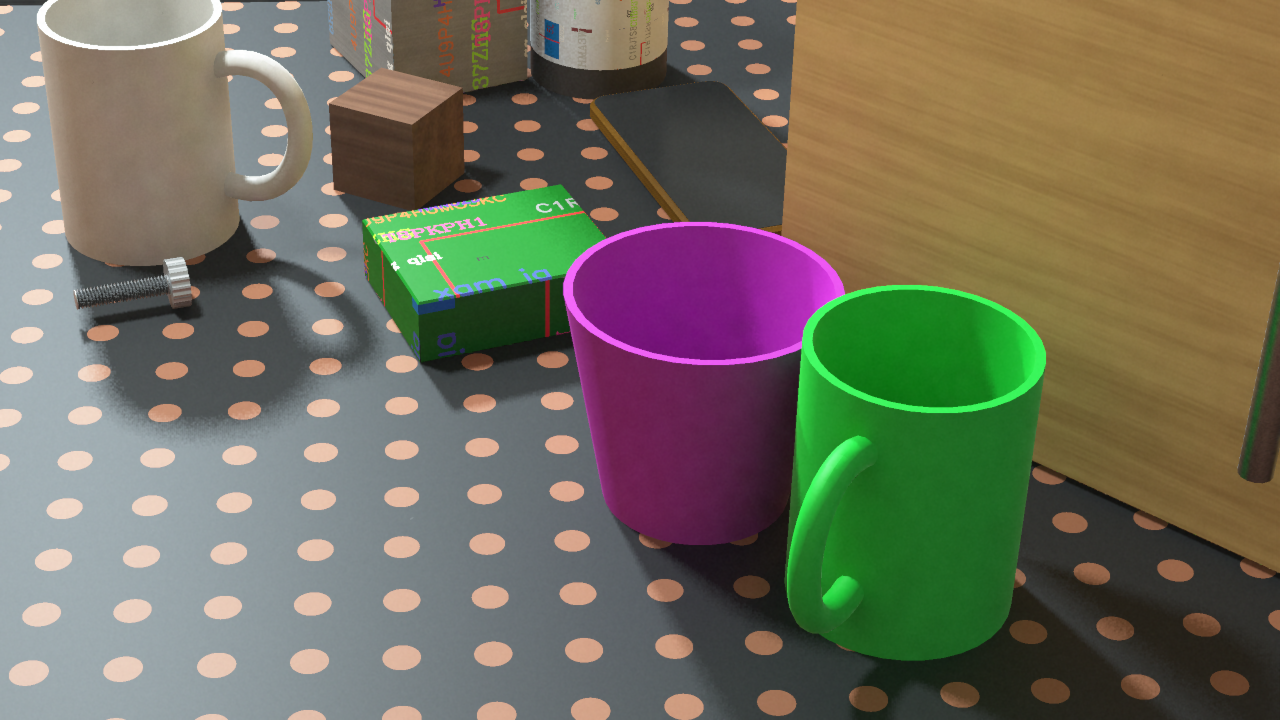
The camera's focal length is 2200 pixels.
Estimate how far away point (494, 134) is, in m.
0.981
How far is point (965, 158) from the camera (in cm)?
73.6
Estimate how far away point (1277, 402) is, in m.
0.651
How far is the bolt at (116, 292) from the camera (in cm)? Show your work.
Real size ≈ 4.3 cm
Edges: (75, 299), (189, 280)
Apparent size = sqrt((189 - 75)^2 + (299 - 280)^2) = 116 px
Distance from the camera = focal length * real size / apparent size = 2200 * 4.3 / 116 = 81.6 cm
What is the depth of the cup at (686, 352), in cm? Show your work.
Real size ≈ 10.9 cm
Edges: (637, 530), (722, 223)
Apparent size = sqrt((722 - 637)^2 + (530 - 223)^2) = 319 px
Distance from the camera = focal length * real size / apparent size = 2200 * 10.9 / 319 = 75.2 cm
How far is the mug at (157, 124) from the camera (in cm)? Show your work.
Real size ≈ 10.0 cm
Edges: (53, 139), (307, 105)
Apparent size = sqrt((307 - 53)^2 + (139 - 105)^2) = 256 px
Distance from the camera = focal length * real size / apparent size = 2200 * 10.0 / 256 = 85.9 cm
